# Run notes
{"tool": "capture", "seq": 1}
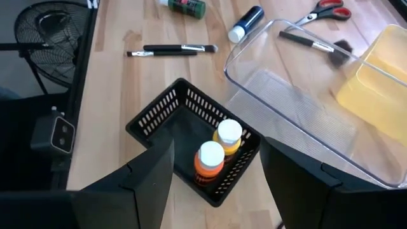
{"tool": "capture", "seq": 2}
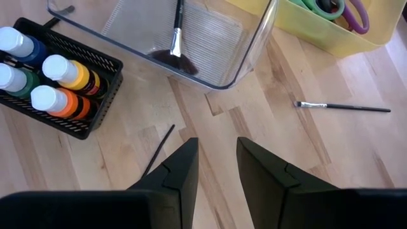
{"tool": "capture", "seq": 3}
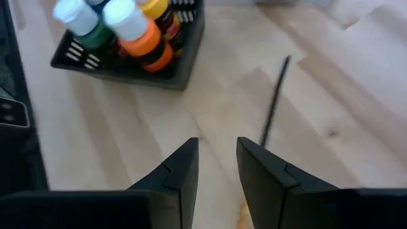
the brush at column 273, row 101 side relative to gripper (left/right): right
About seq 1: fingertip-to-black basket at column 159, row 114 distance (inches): 8.6
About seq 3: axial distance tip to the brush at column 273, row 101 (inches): 3.9
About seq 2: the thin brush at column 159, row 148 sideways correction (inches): left by 3.0
